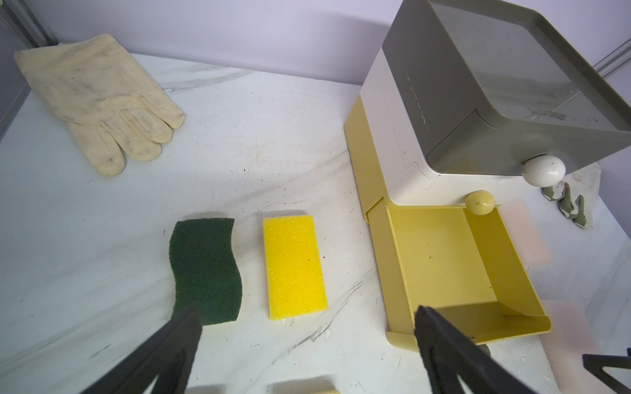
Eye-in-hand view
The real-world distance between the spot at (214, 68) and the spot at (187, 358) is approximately 45.4 cm.
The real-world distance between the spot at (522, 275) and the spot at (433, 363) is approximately 33.4 cm.
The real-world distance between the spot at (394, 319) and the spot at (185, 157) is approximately 35.2 cm.
